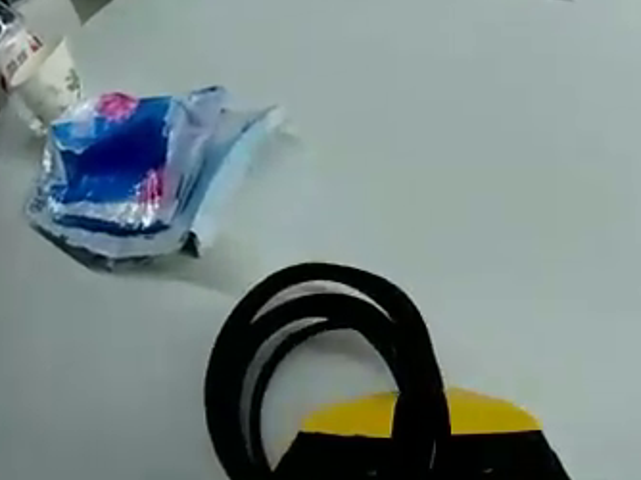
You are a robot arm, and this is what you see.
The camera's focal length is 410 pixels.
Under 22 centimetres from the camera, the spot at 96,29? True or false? false
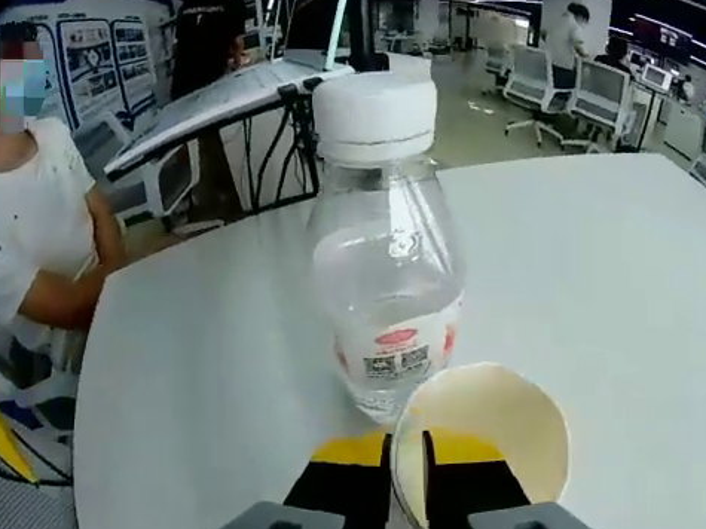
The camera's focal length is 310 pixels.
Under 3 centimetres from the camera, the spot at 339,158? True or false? false
